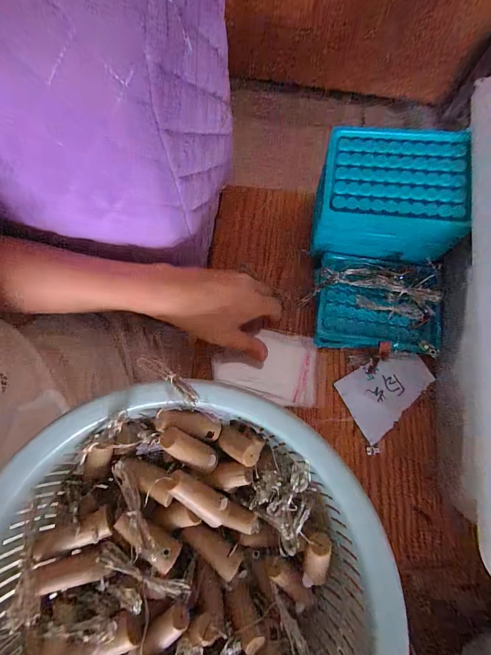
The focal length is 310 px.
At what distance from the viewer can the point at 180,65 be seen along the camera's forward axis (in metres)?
0.199

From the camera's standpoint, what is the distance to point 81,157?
0.207 meters

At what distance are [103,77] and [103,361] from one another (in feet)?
0.906

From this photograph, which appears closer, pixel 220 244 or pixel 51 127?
pixel 51 127

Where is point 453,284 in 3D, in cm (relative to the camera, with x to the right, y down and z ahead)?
(19.7, -4.1, 29.7)

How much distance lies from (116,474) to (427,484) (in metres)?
0.290

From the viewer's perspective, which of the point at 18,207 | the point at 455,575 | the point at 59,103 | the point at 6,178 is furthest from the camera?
the point at 455,575

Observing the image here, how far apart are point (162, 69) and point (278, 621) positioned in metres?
0.387

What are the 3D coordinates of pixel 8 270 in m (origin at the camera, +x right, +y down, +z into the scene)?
(-0.189, -0.045, 0.249)

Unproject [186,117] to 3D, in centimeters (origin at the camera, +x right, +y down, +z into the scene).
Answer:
(-4.3, -15.3, 22.9)

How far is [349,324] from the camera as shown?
337 mm

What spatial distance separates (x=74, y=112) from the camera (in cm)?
18.0

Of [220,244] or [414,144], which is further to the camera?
[220,244]

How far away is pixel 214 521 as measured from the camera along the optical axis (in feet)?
0.752

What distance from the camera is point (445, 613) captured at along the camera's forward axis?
272 millimetres

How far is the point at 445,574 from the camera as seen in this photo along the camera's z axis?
286mm

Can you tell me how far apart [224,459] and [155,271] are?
16.8cm

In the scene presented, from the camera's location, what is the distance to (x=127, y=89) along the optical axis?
169 millimetres

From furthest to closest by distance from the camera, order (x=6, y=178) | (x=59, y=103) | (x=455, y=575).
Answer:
(x=455, y=575) > (x=6, y=178) > (x=59, y=103)

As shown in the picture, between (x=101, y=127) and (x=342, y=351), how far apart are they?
28.5cm

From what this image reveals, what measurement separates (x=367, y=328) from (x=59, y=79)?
314mm

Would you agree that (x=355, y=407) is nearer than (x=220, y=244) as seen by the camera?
Yes

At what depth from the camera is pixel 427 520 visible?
305 millimetres
